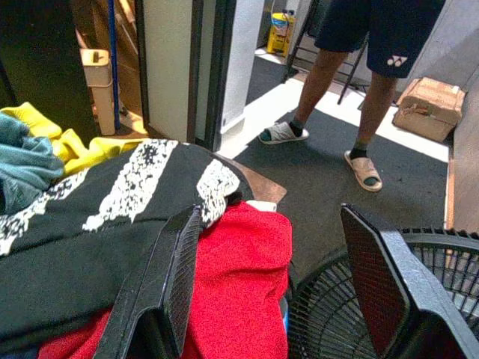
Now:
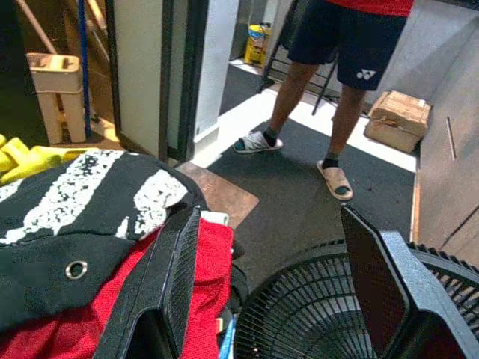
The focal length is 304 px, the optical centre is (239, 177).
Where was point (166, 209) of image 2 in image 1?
[224, 197]
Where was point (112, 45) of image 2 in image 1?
[141, 38]
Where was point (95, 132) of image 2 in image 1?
[123, 124]
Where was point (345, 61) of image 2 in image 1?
[376, 48]
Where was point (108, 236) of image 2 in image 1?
hidden
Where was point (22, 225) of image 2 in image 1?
[98, 212]
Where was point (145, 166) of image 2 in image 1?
[200, 155]
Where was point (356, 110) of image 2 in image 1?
[387, 98]
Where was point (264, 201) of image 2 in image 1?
[292, 192]
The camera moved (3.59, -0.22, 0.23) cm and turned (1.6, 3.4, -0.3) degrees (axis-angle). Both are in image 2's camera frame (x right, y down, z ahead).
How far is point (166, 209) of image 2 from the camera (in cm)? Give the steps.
In image 1: (224, 197)
Lens distortion: small
Without the rotation = (224, 197) rotated by (-1.6, -3.4, 0.3) degrees = (206, 206)
Parallax in x = 206 - 166 = 40 px
Pixels from centre = 206 - 239 = -33 px
Depth = (focal length * move right - pixels from centre * move ahead) / parallax = (304 * 3.59 - (-33) * 0.23) / 40 = (1091.36 - (-7.59)) / 40 = 1098.95 / 40 = 27.5 cm
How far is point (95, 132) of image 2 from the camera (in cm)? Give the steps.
In image 1: (123, 124)
Lens distortion: small
Without the rotation = (123, 124) rotated by (-1.6, -3.4, 0.3) degrees = (103, 131)
Parallax in x = 103 - 95 = 8 px, too small to triangulate
Depth by eye ≈ 129.9 cm
